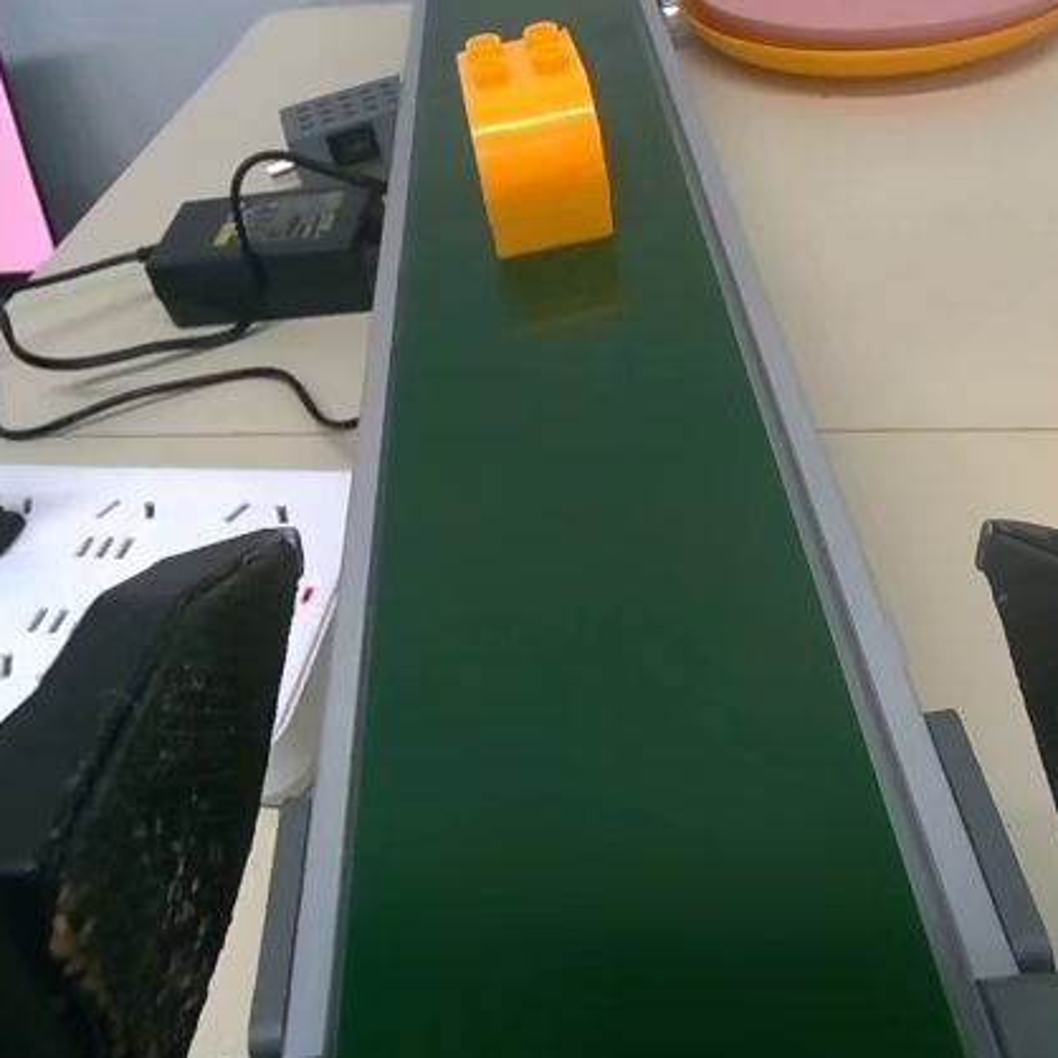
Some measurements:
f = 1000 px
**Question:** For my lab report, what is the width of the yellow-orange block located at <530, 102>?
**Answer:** approximately 0.032 m

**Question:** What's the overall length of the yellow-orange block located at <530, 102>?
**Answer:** approximately 0.060 m

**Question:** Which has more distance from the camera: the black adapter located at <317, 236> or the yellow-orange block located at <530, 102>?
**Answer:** the black adapter

